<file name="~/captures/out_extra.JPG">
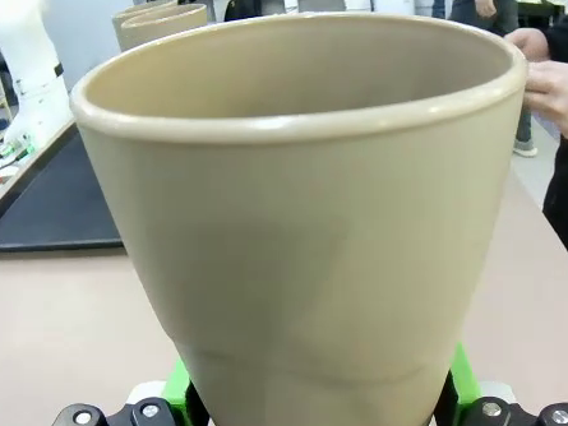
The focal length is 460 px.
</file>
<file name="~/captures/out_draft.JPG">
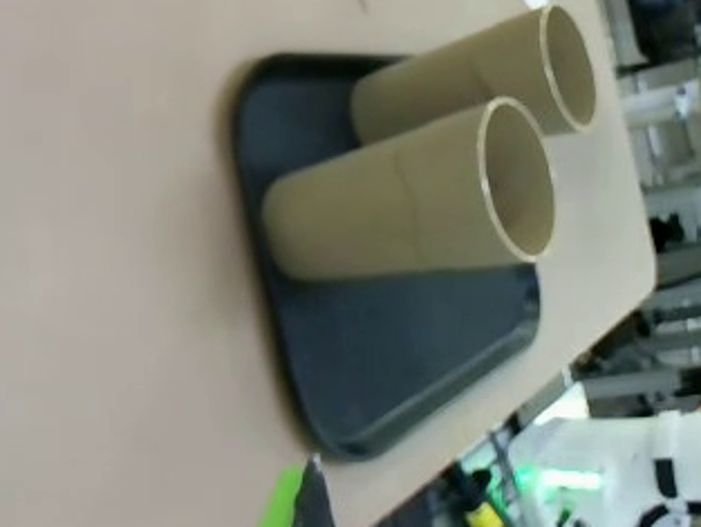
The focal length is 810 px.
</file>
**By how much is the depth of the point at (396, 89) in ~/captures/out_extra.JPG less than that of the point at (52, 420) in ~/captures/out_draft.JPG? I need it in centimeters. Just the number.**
25.3

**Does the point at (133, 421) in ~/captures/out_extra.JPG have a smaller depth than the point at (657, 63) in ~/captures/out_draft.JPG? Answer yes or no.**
yes

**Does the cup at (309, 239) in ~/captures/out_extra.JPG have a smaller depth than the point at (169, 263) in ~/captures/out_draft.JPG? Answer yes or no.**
yes

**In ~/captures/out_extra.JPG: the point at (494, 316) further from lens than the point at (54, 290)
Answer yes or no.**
no

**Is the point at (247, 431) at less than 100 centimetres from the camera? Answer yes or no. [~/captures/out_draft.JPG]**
yes

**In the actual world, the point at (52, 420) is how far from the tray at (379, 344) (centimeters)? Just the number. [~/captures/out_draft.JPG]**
25.7

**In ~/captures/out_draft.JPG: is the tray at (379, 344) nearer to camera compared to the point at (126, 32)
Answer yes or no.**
no

